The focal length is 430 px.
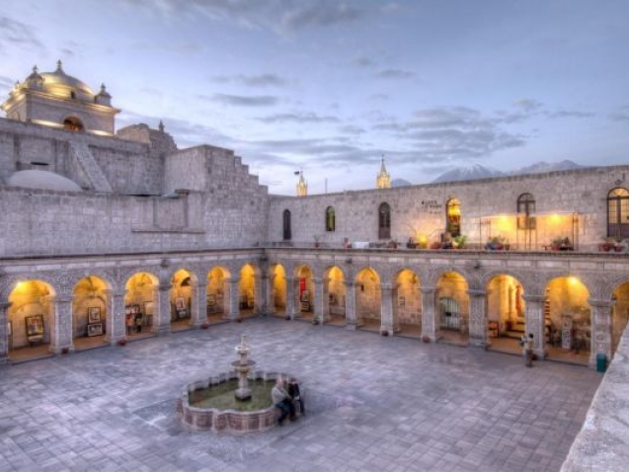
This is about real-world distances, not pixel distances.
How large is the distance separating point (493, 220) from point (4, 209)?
2519 centimetres

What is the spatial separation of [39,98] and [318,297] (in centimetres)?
2572

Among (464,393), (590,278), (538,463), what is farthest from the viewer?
(590,278)

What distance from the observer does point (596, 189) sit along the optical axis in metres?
20.8

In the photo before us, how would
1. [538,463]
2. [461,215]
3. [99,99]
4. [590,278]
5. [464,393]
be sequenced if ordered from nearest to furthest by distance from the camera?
[538,463]
[464,393]
[590,278]
[461,215]
[99,99]

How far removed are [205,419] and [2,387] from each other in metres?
9.62

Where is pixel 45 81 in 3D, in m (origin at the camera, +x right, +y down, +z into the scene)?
(-20.79, -11.95, 33.75)

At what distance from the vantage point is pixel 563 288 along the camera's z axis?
22.3m

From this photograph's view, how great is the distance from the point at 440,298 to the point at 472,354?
6552mm

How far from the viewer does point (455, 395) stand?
1545 centimetres

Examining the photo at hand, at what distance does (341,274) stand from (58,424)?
20840 millimetres

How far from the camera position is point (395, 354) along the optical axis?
827 inches

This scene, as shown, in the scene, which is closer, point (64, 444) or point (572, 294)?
point (64, 444)

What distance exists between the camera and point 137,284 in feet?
91.3

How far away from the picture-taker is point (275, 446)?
11966 mm

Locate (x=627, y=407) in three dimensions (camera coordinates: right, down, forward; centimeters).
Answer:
(238, 130, 329)

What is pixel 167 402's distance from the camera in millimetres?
15192

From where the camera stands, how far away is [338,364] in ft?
63.3

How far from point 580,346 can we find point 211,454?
18.9m

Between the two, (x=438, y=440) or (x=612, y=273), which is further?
(x=612, y=273)

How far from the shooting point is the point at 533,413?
13811mm

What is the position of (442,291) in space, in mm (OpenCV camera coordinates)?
(7964, 3467, 26908)
